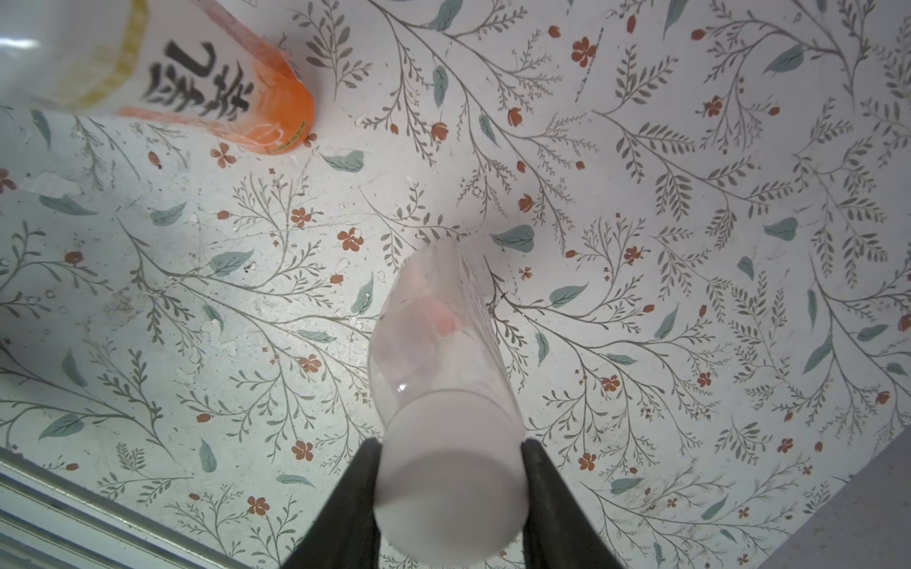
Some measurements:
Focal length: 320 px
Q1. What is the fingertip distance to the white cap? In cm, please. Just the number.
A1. 2.1

